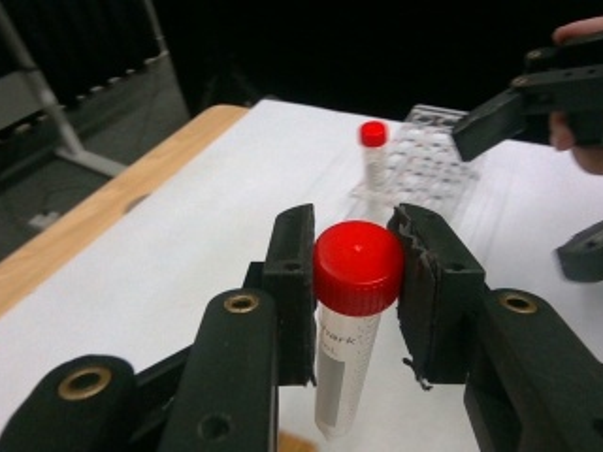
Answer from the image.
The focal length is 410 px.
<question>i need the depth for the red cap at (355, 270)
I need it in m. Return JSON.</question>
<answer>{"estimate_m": 0.083}</answer>
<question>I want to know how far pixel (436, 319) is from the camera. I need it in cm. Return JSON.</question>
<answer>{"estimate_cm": 7.4}</answer>
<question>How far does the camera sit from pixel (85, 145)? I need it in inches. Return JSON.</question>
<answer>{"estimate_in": 71.5}</answer>
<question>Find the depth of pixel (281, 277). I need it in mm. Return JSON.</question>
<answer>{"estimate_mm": 74}</answer>
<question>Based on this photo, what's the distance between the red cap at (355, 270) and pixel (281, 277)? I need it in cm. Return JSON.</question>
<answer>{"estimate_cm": 1.7}</answer>
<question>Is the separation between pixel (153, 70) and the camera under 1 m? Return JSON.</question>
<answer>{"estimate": false}</answer>
